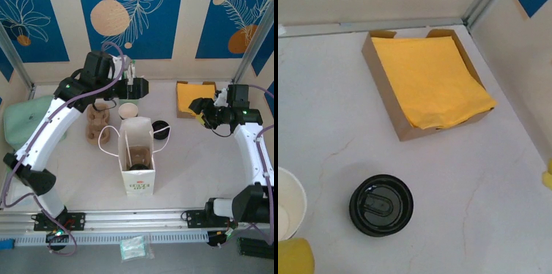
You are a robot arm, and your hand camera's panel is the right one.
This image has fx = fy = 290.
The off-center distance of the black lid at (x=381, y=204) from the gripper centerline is 4.3 inches left.
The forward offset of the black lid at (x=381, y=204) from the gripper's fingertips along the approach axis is 11.2 inches.
